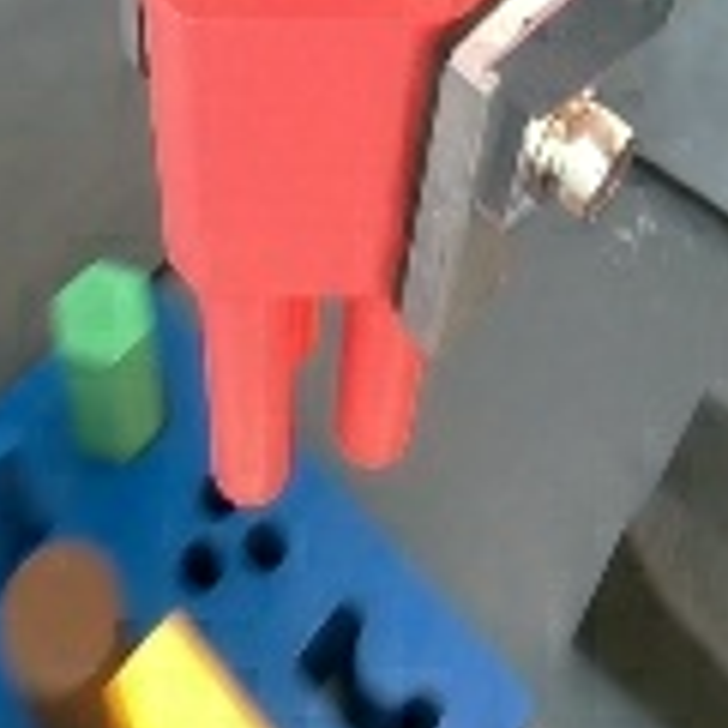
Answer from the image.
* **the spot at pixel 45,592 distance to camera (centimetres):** 30.9
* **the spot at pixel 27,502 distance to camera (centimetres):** 35.5
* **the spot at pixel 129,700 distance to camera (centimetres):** 24.7
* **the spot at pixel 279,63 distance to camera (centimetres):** 11.7
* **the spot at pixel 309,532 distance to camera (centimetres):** 39.0
